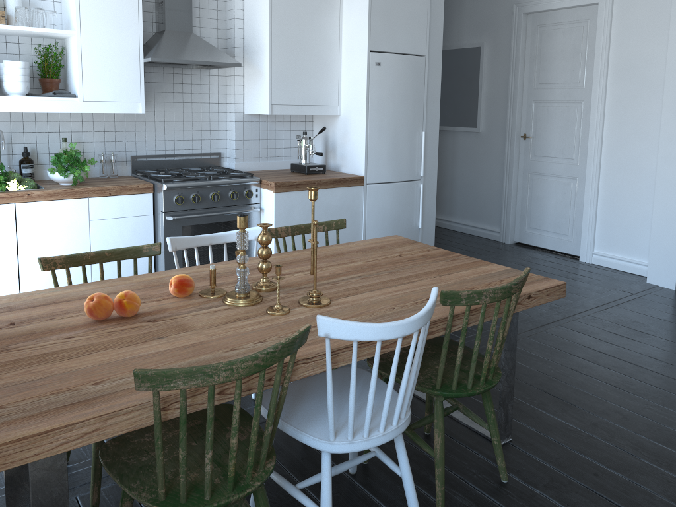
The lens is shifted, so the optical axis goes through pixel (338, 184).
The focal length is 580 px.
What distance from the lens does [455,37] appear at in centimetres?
654

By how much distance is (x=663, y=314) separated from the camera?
4055 mm

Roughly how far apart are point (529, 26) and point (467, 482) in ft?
15.6

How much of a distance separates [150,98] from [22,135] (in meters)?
0.88

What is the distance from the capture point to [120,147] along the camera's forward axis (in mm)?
4138

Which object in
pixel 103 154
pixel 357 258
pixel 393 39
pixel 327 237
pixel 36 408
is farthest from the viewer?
pixel 393 39

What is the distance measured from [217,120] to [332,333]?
326 centimetres

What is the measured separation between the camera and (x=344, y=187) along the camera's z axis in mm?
4316

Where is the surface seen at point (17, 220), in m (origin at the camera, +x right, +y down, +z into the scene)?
(-1.85, 0.21, 3.35)

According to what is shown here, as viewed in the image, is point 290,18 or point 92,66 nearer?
point 92,66

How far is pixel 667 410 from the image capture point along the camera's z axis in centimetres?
275

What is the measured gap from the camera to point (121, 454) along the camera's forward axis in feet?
5.22

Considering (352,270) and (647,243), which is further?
(647,243)

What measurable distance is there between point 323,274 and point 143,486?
3.57ft

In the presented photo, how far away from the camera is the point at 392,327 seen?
1.59 metres

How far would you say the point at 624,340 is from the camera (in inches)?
141

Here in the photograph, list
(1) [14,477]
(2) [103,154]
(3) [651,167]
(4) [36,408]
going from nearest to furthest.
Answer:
(4) [36,408] < (1) [14,477] < (2) [103,154] < (3) [651,167]

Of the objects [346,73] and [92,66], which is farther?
[346,73]

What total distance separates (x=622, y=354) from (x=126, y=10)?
367 centimetres

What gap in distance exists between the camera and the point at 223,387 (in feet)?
4.76

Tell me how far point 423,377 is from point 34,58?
3192mm

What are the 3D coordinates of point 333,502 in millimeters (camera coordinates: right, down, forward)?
(-15, 1133, 2067)

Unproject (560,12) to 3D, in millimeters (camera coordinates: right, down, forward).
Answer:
(2117, -1639, 5539)
